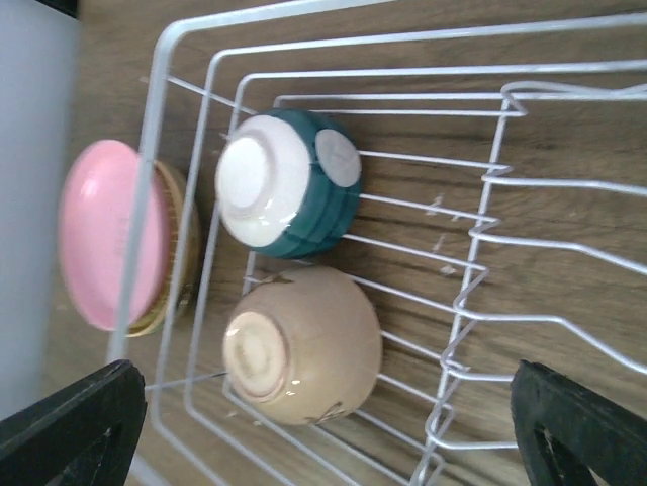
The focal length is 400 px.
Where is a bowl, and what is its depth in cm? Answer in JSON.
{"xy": [288, 172], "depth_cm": 25.1}
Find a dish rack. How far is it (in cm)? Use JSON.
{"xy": [516, 93], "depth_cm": 24.5}
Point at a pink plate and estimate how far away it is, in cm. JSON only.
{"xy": [97, 199], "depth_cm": 45.6}
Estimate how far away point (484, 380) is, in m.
0.25
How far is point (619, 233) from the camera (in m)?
0.21
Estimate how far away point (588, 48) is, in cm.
22.5
